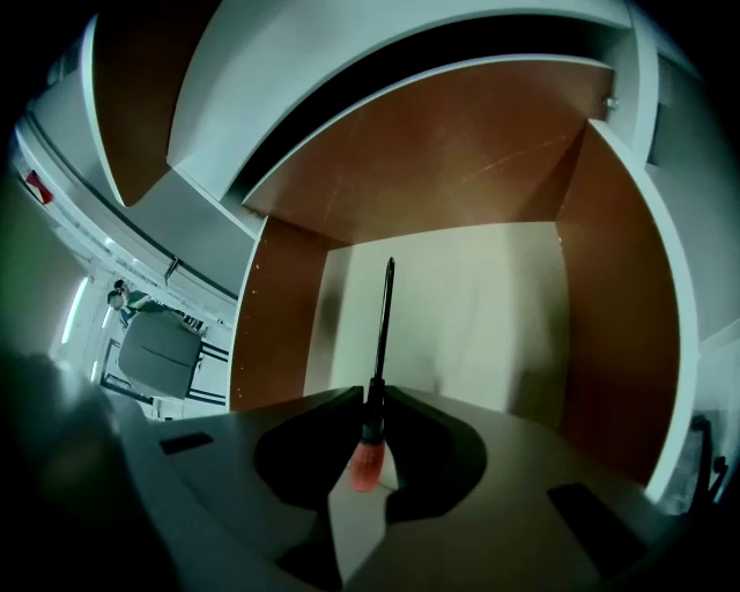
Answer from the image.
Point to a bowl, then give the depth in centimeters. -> The camera can't see the bowl from here.
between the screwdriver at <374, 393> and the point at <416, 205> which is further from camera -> Out of the screwdriver at <374, 393> and the point at <416, 205>, the one further from the camera is the point at <416, 205>.
